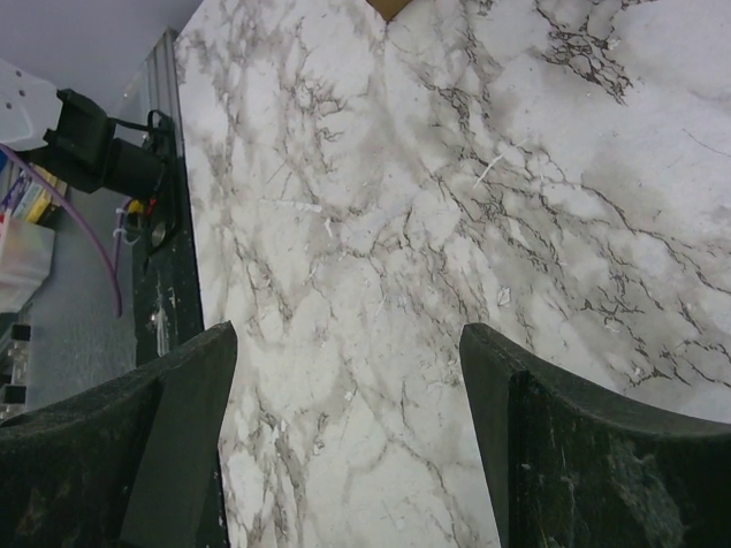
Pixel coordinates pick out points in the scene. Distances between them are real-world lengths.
1. So how far is the spot at pixel (177, 458) from the spot at pixel (272, 320)? Roughly is fine.
27 centimetres
2. What's the range from the camera to the spot at pixel (272, 320)? Roughly is fine.
37 centimetres
3. The spot at pixel (177, 458): less than 8 centimetres from camera? (Y/N)
N
